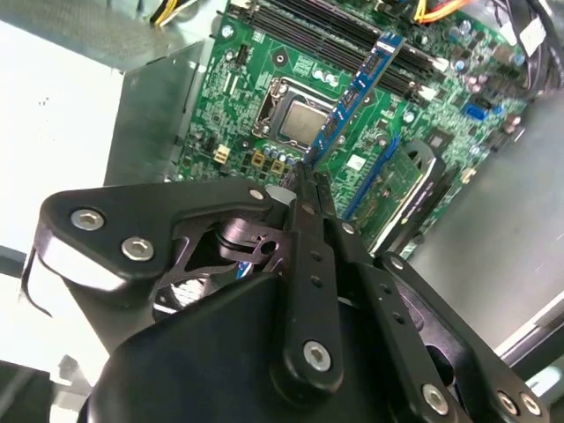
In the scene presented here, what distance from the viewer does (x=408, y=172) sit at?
249mm

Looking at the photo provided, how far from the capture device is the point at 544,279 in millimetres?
219

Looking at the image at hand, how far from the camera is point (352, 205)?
0.317 m

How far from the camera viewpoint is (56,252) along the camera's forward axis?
69 mm

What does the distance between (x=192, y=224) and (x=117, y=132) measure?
0.088 meters

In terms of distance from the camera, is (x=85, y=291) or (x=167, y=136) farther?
(x=167, y=136)

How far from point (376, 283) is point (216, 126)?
0.231 m

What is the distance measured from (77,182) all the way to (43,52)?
0.057 m

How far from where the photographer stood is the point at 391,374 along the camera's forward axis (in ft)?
0.237

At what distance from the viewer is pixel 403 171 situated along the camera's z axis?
0.843ft

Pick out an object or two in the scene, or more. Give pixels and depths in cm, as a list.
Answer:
- motherboard (226, 106): 28.5 cm

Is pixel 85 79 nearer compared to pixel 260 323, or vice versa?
pixel 260 323

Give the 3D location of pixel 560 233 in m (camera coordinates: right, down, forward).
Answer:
(0.178, 0.016, 0.220)

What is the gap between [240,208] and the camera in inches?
4.31

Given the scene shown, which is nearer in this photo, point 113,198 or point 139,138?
point 113,198

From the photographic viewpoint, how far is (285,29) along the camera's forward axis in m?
0.252

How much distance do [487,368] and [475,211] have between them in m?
0.239

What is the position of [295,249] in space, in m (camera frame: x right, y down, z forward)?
(0.004, 0.011, 0.095)
